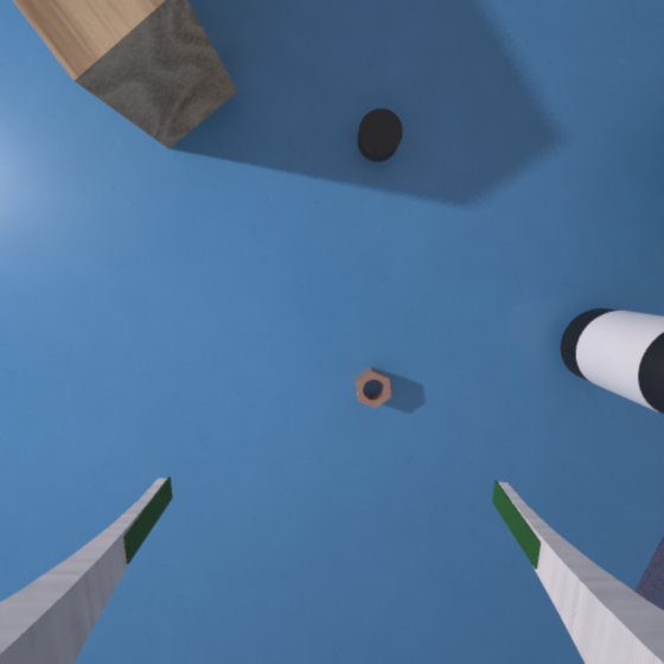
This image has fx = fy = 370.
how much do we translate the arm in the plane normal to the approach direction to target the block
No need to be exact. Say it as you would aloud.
seven centimetres to the left, fourteen centimetres up
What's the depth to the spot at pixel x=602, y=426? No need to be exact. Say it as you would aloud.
twenty-three centimetres
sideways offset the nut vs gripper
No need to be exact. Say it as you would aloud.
three centimetres to the right
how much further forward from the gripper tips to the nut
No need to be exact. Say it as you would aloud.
ten centimetres
